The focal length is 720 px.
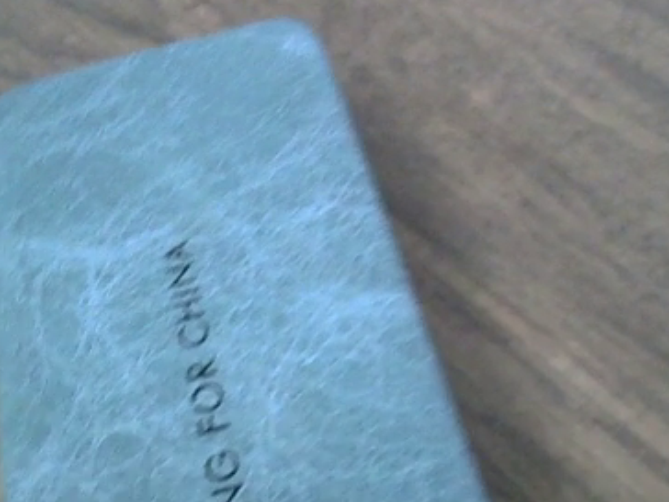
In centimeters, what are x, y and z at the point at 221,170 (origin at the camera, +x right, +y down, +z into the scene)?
(-1.9, -1.3, 12.1)

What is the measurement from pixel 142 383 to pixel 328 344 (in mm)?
28

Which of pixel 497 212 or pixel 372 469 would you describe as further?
pixel 497 212

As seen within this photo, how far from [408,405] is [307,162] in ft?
0.148

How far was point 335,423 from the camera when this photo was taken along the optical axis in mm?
98

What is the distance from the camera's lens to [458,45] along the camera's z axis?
180mm

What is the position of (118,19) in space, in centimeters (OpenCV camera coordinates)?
(-5.7, -6.1, 19.3)

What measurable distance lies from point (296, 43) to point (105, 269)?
0.183ft

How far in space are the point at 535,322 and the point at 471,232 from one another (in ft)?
0.078

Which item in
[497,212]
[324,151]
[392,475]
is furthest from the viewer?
[497,212]

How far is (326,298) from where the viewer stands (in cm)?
10.8

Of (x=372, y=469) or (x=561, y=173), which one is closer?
(x=372, y=469)

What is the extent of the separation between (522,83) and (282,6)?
65 millimetres

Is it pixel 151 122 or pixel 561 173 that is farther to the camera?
pixel 561 173

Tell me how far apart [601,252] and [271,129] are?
0.072 metres

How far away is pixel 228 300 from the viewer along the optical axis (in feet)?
0.356

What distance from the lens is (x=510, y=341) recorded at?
13.9cm

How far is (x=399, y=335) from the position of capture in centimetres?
10.4

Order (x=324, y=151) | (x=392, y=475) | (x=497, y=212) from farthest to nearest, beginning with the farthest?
(x=497, y=212) > (x=324, y=151) > (x=392, y=475)

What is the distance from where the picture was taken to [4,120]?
13.1 centimetres

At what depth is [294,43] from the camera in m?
0.136

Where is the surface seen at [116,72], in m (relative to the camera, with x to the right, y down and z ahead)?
(-0.041, -0.033, 0.134)

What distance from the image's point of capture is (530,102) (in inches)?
6.67
